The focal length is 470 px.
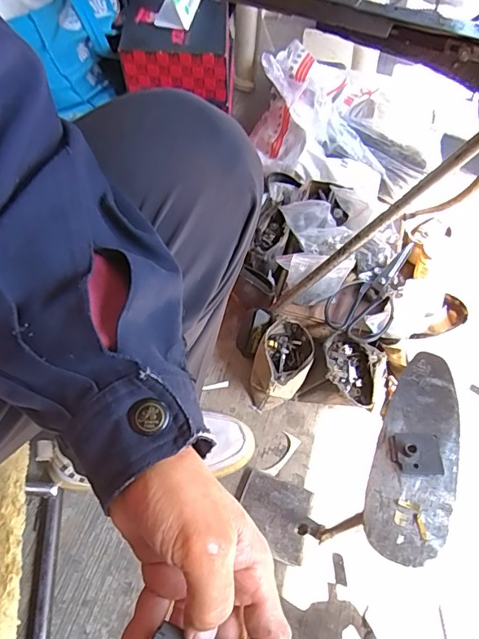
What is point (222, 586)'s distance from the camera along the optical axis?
211 mm

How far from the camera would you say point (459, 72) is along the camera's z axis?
1.302ft

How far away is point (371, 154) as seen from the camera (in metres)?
0.808

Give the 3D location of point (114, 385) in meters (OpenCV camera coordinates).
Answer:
(-0.064, 0.035, 0.246)

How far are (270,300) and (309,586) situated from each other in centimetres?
37.9

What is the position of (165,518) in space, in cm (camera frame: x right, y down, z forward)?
(-3.5, 9.5, 21.6)

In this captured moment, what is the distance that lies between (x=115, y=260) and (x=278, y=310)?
40.1 centimetres

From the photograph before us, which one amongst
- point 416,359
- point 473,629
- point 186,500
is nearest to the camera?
point 186,500

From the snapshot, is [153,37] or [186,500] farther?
[153,37]

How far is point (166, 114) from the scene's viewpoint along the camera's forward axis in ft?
1.091

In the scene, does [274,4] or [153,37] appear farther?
[153,37]

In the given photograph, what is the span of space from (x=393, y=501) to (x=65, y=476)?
16.39 inches

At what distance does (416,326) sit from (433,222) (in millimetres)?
220

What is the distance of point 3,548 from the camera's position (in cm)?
37.6

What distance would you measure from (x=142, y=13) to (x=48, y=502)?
2.314 ft

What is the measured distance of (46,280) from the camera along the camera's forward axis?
25.6 cm

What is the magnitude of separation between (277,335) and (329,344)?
7.8 cm

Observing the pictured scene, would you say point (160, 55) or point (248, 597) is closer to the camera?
point (248, 597)

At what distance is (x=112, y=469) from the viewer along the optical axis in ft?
0.801

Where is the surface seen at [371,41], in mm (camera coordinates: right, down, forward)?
(115, -234, 415)

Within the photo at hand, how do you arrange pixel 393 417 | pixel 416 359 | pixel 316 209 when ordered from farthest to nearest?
pixel 316 209 > pixel 416 359 > pixel 393 417

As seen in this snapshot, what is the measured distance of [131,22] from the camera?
0.749 meters

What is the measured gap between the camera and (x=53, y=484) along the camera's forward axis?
590 mm
